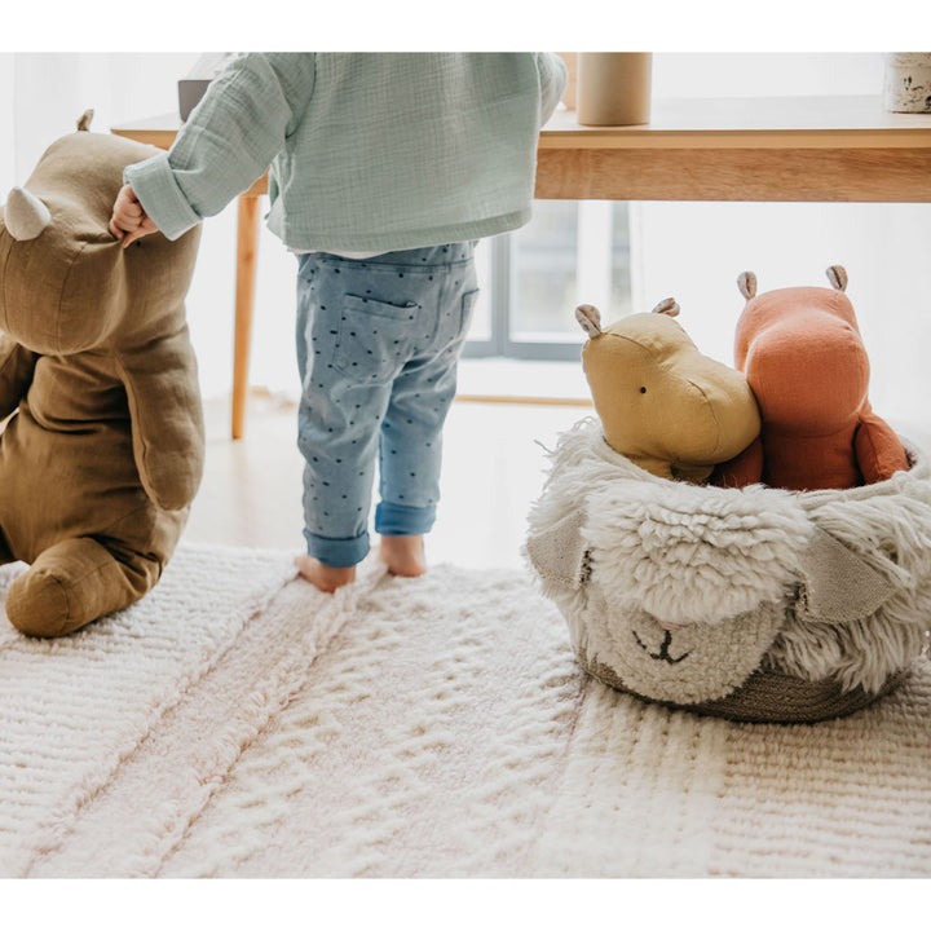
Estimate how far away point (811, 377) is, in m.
0.93
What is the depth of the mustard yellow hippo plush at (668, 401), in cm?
91.4
